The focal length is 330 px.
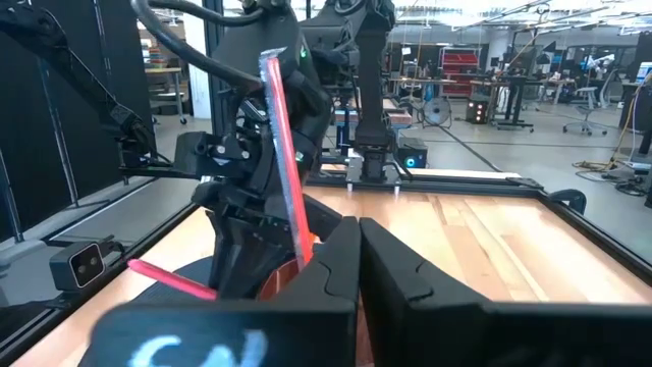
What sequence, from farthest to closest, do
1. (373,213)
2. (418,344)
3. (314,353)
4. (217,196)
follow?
(373,213) > (217,196) > (418,344) > (314,353)

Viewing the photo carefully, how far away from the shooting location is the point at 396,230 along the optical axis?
623 millimetres

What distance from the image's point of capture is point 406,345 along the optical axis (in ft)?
0.200

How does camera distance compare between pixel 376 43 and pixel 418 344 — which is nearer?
pixel 418 344

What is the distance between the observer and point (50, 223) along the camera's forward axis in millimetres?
2322

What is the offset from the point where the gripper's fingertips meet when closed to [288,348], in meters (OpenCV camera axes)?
(-0.014, -0.001, -0.075)

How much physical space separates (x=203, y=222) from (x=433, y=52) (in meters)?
4.752

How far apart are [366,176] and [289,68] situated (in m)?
0.609

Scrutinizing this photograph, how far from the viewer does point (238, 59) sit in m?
0.238

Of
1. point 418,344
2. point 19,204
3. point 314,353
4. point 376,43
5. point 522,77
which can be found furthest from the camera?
point 522,77

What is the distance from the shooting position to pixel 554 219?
0.677 meters

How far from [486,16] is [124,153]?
501.3cm

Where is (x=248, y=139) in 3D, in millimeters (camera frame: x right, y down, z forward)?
(-58, -32, 247)

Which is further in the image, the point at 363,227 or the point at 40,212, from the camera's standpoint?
the point at 40,212

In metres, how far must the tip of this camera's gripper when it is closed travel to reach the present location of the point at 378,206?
0.637

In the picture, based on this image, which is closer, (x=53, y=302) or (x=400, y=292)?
(x=400, y=292)

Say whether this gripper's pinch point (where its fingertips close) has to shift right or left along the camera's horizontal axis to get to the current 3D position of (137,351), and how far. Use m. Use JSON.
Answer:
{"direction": "left", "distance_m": 0.030}

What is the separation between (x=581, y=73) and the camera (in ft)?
15.242

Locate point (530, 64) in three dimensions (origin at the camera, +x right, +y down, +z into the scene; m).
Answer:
(2.917, -1.671, 4.653)

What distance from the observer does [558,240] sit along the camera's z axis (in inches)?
23.49

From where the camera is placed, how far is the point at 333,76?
0.311 metres

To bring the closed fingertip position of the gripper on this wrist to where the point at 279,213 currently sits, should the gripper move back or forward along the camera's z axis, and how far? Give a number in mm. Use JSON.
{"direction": "forward", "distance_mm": 139}

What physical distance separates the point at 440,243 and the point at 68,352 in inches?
21.04

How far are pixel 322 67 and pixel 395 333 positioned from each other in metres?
0.284

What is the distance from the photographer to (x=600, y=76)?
4586 millimetres

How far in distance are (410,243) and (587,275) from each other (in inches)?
10.35

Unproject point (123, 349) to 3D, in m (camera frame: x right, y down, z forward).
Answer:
(-0.021, 0.018, 0.034)
